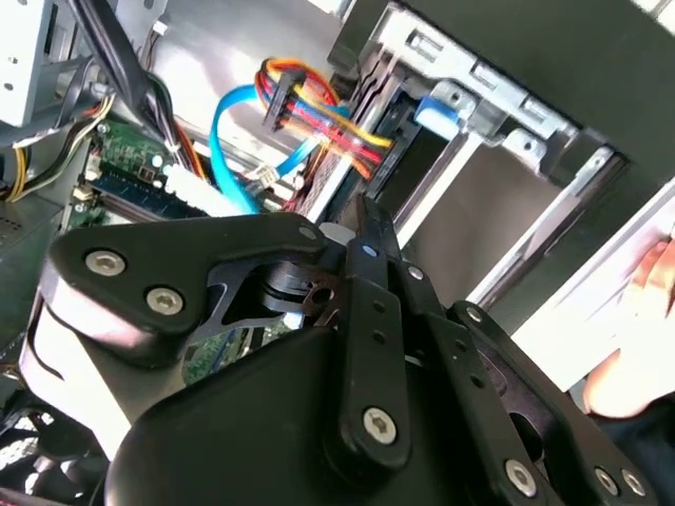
Say the depth of the spot at (362, 43).
13.6 cm
Say the depth of the spot at (216, 74).
30.0 cm
Say the depth of the spot at (157, 115).
23.7 cm
Say the depth of the spot at (663, 291).
35.9 cm
Say the depth of the spot at (410, 155).
17.2 cm
Say the depth of the spot at (364, 144).
16.4 cm
